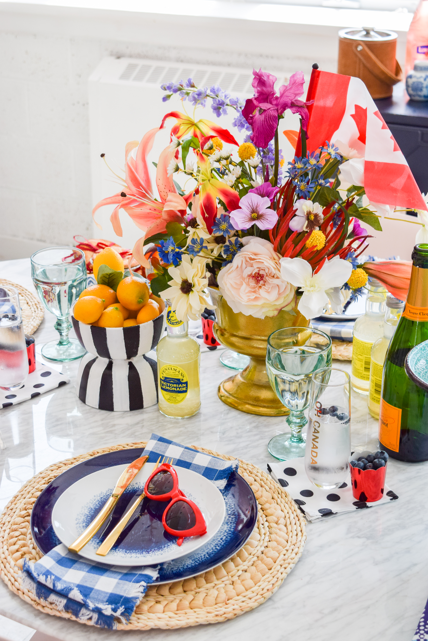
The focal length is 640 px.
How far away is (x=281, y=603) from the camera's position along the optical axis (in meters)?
0.65

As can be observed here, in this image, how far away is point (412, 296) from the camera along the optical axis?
0.86 metres

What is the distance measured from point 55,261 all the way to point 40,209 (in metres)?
1.91

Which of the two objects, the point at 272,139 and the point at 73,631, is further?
the point at 272,139

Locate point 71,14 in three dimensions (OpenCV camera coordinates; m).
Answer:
(-0.56, -1.21, 2.53)

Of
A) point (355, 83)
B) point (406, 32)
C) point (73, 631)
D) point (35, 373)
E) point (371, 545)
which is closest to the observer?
point (73, 631)

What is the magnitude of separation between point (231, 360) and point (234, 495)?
16.0 inches

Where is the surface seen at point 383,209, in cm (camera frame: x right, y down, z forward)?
(23, -15, 88)

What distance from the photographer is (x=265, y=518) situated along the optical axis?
76 cm

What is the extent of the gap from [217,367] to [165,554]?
1.66ft

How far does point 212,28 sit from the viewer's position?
237 centimetres

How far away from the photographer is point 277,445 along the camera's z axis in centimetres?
91

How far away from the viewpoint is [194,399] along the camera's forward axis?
98 cm

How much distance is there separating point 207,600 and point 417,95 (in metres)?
1.78

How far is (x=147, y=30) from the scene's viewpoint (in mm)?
2475

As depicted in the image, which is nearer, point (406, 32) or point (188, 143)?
point (188, 143)

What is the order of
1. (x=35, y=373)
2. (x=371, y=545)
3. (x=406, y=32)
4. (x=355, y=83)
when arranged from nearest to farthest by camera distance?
(x=371, y=545), (x=355, y=83), (x=35, y=373), (x=406, y=32)

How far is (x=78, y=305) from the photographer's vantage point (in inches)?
38.1

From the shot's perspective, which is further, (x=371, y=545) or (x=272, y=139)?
(x=272, y=139)

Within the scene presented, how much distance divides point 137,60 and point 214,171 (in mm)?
1812

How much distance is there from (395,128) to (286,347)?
1257 mm

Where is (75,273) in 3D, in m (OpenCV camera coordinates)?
(-0.25, -0.08, 1.15)

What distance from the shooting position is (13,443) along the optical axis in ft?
3.01
